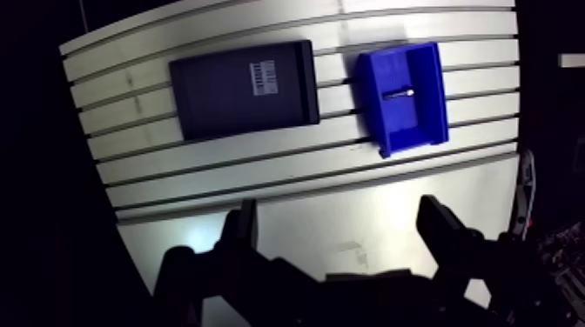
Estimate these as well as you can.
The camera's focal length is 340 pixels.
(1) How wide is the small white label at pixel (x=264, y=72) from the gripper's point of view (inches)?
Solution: about 1.4 in
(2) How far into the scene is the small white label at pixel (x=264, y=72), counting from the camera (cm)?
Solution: about 48.2 cm
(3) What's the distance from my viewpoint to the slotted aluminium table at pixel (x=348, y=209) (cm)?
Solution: about 57.0 cm
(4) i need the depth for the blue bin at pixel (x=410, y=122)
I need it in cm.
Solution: about 51.6 cm
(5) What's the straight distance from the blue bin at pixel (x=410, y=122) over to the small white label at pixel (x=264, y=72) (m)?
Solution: about 0.249 m
